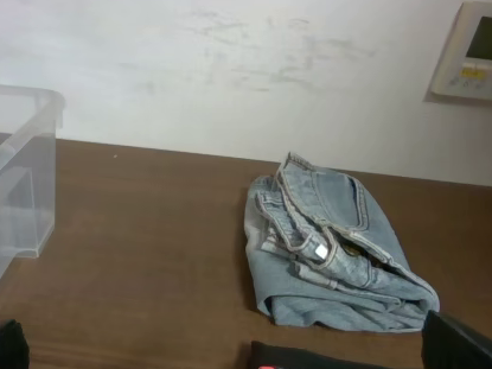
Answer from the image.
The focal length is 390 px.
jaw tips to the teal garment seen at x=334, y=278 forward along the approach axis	8.7 in.
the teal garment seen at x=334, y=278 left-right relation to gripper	Right.
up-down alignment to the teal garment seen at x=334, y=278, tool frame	Down 5.6 in.
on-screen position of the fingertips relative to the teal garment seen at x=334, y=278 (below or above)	Below.
